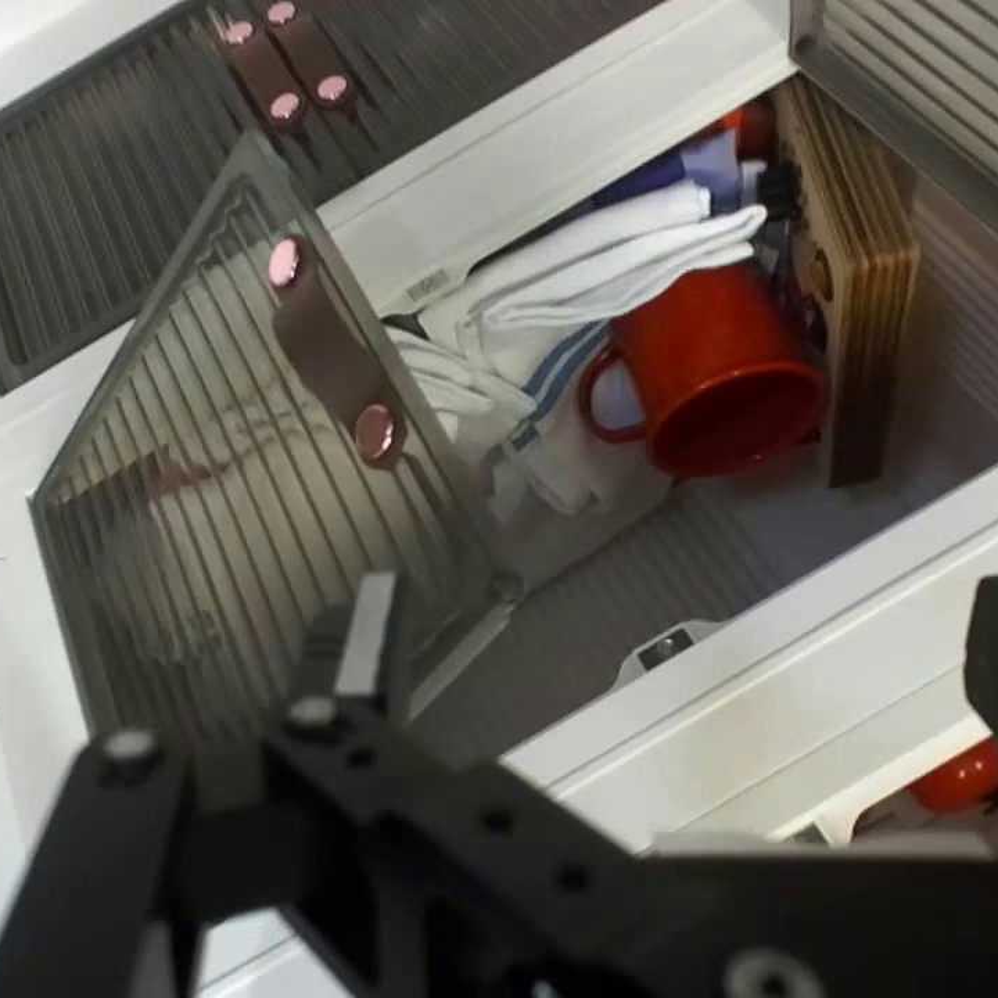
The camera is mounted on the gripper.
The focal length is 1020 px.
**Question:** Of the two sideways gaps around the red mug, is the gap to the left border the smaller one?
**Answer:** no

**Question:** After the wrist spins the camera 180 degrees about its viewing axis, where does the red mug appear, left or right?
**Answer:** left

